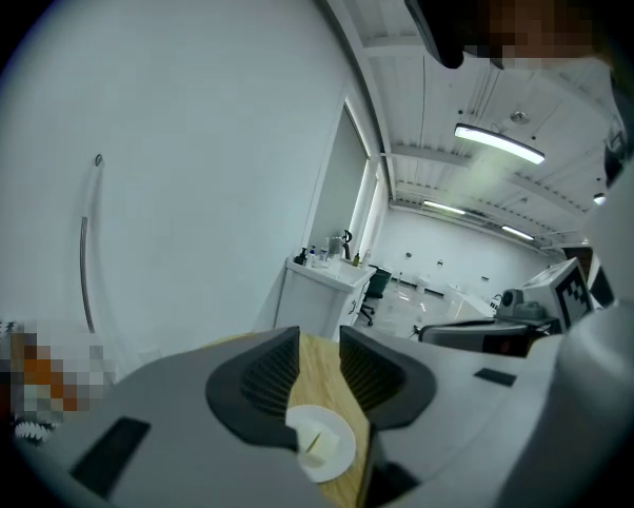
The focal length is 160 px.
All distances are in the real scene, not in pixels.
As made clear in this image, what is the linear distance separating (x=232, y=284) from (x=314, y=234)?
37.16 inches

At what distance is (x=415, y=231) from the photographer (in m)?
4.19

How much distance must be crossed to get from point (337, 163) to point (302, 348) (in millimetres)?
1699

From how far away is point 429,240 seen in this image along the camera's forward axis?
4.05 metres

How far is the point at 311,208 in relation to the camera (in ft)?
3.78

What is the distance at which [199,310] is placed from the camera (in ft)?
2.00

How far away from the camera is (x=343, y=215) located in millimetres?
2098

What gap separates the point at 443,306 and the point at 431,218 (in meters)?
2.50

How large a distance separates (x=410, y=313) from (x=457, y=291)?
2.21 meters

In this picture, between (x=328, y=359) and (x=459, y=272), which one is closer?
(x=328, y=359)

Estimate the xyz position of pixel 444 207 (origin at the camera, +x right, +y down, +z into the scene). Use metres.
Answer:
(3.408, -1.245, 3.430)

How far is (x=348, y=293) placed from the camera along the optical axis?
886mm

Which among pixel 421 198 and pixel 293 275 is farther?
pixel 421 198

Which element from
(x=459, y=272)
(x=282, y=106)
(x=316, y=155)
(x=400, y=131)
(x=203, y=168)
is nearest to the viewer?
(x=203, y=168)

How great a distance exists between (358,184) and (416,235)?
9.936ft

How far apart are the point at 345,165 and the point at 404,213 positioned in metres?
3.42

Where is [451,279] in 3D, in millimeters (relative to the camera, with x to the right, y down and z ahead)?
(3992, 794, 3842)

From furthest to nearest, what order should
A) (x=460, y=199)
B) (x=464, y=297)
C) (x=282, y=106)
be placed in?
(x=460, y=199) > (x=464, y=297) > (x=282, y=106)

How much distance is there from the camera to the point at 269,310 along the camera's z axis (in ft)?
3.44

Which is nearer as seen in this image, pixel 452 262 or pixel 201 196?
pixel 201 196

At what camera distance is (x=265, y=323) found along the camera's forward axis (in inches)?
41.61

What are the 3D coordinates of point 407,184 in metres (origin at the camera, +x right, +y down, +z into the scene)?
(2.286, -1.759, 3.505)

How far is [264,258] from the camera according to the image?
89.5 cm
